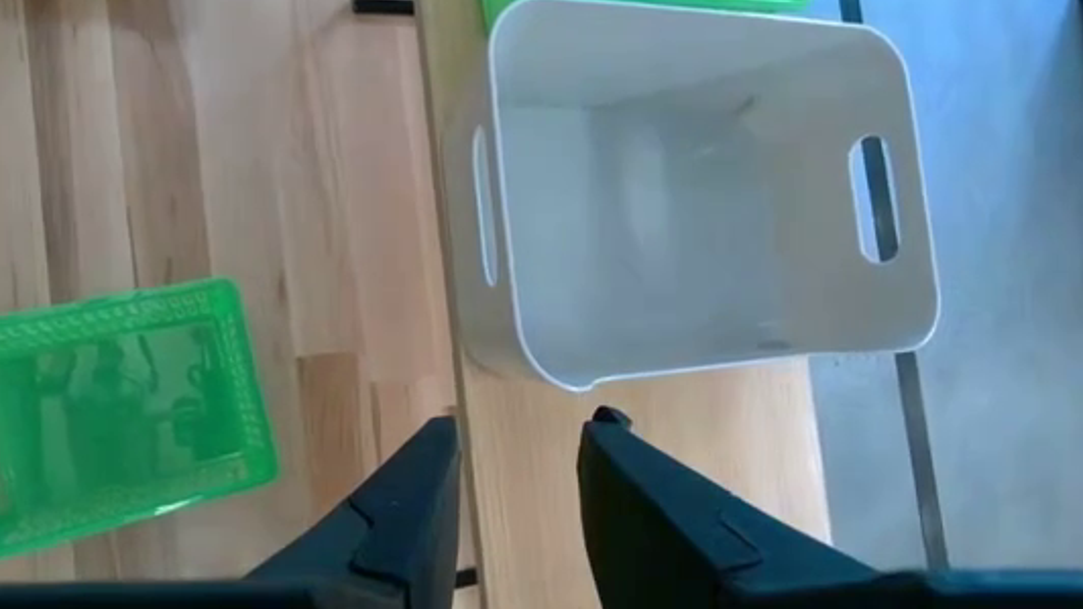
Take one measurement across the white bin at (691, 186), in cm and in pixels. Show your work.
True size ≈ 20.8 cm
Edge pixels: (445, 207), (918, 148)
Size in pixels = sqrt((918 - 445)^2 + (207 - 148)^2) = 477 px
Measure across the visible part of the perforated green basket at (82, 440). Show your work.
True size ≈ 11.6 cm
Edge pixels: (68, 305), (116, 528)
Size in pixels = sqrt((116 - 68)^2 + (528 - 305)^2) = 228 px
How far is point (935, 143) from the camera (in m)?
1.781
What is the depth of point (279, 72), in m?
0.432
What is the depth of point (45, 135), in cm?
38.4
